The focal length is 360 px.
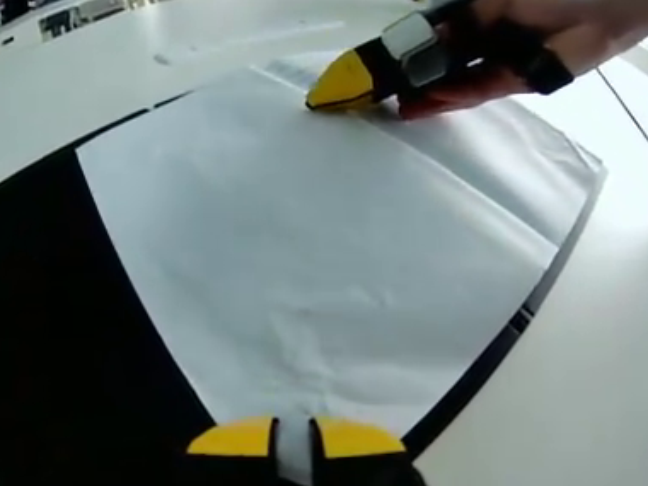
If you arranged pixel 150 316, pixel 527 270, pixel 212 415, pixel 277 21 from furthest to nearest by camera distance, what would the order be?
pixel 277 21 → pixel 527 270 → pixel 150 316 → pixel 212 415

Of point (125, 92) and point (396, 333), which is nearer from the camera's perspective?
point (396, 333)

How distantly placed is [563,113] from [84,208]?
1.627 feet

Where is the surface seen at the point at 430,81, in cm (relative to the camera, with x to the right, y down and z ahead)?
(7.6, -11.3, 22.6)

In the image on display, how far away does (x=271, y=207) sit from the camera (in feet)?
0.63

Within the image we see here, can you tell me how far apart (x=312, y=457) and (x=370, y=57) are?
0.23 meters

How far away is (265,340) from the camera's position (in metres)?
0.14

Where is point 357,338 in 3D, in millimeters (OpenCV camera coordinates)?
(14, 39, 144)

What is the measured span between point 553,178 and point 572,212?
1.41 inches

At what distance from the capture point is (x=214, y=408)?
12.0 centimetres

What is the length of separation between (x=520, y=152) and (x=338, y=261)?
0.18m

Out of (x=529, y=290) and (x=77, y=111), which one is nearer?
(x=529, y=290)

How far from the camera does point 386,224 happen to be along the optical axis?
0.608ft

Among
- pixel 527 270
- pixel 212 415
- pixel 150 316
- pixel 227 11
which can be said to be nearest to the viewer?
pixel 212 415

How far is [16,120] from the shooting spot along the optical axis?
0.948 ft

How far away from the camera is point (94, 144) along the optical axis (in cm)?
23.9

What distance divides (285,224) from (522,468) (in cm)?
16.2

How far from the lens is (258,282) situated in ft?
0.52

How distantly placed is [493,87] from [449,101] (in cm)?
3.6

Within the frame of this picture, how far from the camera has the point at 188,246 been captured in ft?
0.56

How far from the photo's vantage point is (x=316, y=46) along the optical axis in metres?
0.40

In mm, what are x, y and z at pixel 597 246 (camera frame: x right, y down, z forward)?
(193, 1, 198)

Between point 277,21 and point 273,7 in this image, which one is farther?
point 273,7
